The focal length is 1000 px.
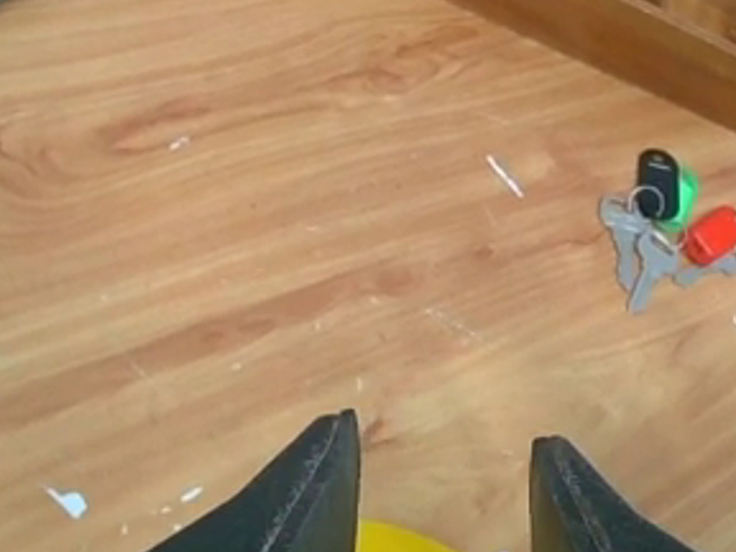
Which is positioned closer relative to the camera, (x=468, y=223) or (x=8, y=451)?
(x=8, y=451)

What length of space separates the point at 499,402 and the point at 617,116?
7.61 inches

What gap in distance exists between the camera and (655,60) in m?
0.533

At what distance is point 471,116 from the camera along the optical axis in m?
0.498

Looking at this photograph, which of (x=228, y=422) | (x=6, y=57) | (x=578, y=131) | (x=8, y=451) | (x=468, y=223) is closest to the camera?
(x=8, y=451)

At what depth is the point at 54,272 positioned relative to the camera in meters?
0.387

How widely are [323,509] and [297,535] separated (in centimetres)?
1.4

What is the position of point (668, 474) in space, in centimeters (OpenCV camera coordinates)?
(13.6, 9.0, 43.9)

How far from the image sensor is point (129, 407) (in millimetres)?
372

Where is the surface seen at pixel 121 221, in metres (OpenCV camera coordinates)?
(-0.097, -0.021, 0.407)

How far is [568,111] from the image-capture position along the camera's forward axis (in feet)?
1.718

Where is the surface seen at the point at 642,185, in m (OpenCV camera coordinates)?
(0.143, -0.047, 0.514)

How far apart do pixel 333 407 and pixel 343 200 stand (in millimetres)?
99

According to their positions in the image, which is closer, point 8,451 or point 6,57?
point 8,451

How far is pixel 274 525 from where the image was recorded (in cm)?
10.1

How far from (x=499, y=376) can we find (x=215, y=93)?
177 mm

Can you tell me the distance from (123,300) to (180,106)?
0.318 feet

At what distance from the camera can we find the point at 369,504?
38.5 centimetres

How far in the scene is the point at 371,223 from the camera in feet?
1.467

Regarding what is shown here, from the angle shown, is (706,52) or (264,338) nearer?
(264,338)

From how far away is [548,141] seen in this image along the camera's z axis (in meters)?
0.507

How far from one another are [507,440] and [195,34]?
0.228 meters

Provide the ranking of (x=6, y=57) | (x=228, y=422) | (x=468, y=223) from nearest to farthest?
(x=228, y=422), (x=6, y=57), (x=468, y=223)
